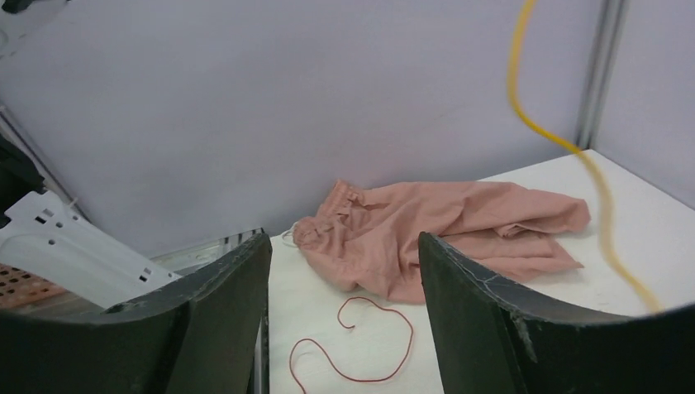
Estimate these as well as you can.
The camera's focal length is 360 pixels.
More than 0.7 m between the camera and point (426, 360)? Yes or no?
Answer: No
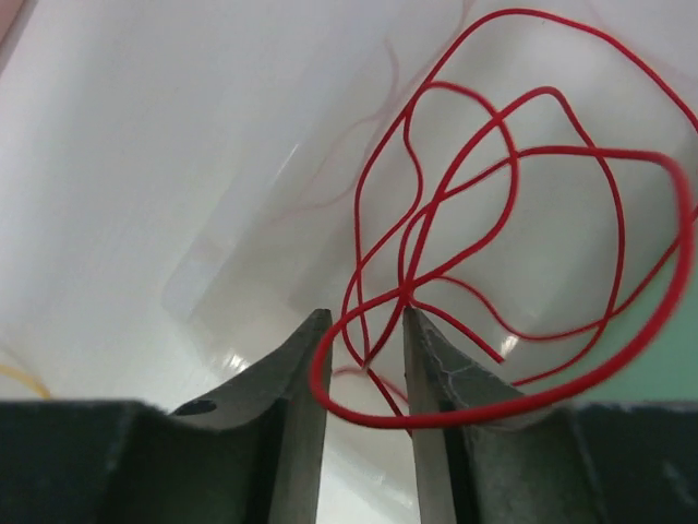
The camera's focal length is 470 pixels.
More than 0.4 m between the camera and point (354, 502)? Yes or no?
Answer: No
